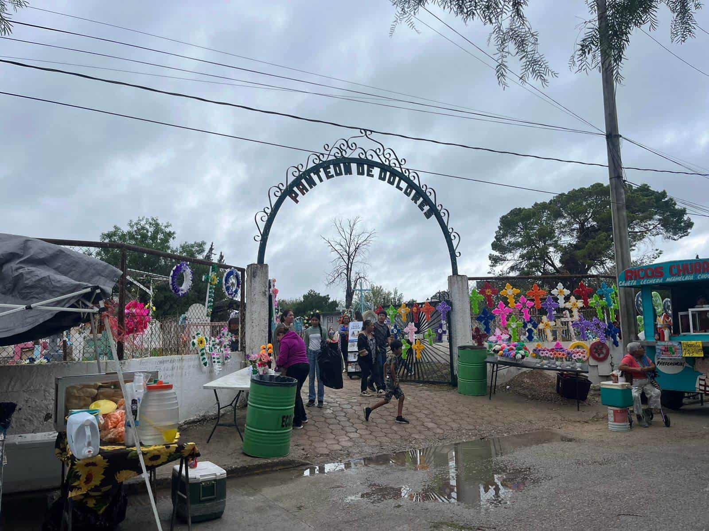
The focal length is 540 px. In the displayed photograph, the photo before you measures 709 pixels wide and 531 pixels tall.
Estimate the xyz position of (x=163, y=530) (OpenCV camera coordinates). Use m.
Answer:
(-1.63, 2.26, 4.58)

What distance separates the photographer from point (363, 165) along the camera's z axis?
38.6 ft

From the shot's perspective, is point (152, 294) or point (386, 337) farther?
point (386, 337)

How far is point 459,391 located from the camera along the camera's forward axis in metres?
11.4

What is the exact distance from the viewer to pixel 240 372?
7723 mm

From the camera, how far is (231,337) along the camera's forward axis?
9.71m

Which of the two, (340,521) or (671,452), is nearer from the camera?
(340,521)

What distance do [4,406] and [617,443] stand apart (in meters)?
7.53

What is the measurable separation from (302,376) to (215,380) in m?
1.29

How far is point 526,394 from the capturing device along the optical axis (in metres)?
11.4

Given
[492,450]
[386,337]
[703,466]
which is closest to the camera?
[703,466]

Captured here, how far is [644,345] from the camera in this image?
9.97 meters

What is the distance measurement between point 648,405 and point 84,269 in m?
8.67

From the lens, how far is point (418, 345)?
1295 cm

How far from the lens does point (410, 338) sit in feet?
42.7

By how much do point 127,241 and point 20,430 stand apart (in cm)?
2834

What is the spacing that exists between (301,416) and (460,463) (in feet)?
8.82

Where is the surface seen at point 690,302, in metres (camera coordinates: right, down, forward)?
(6.76, 0.75, 10.80)

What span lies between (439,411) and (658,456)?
12.7 ft

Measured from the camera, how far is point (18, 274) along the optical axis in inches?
164

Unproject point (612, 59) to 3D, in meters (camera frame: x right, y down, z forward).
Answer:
(2.36, -1.89, 4.90)

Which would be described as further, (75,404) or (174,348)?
(174,348)

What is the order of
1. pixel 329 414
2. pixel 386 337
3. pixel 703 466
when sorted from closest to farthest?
pixel 703 466 < pixel 329 414 < pixel 386 337
